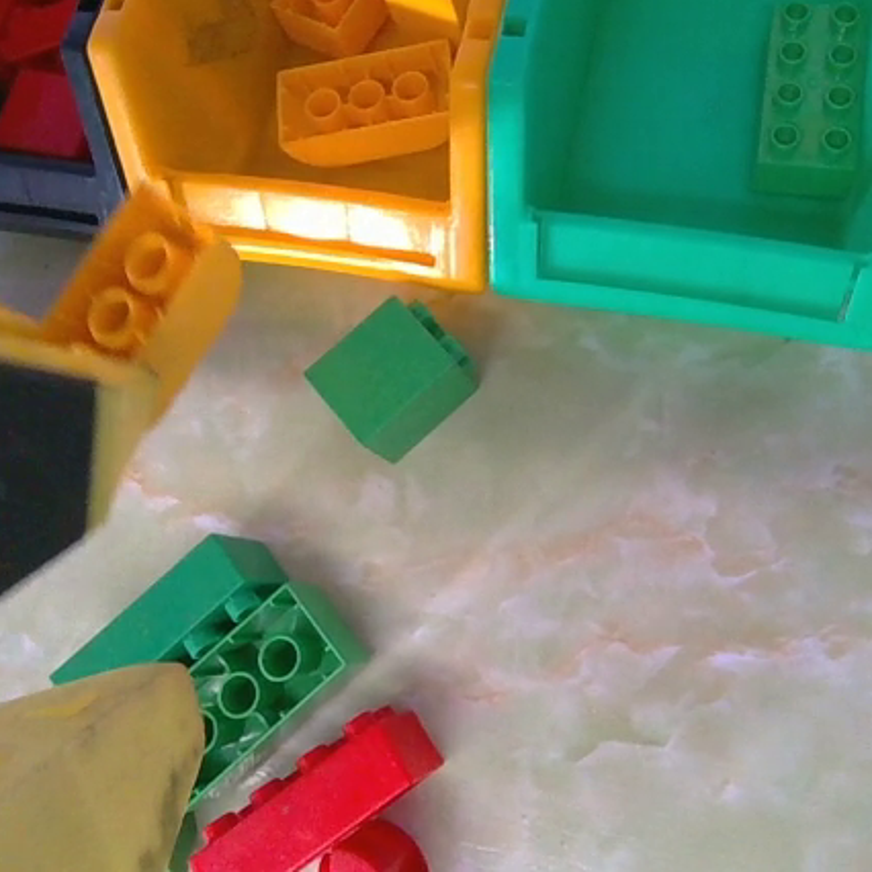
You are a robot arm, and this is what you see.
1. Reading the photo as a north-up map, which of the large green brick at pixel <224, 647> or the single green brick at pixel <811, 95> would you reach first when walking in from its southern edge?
The large green brick
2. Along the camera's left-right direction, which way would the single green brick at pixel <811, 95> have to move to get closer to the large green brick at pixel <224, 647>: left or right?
Left
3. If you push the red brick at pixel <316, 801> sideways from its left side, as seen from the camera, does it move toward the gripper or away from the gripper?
Toward the gripper
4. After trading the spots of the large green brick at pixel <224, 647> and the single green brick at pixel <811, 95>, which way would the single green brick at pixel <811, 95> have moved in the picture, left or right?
Left
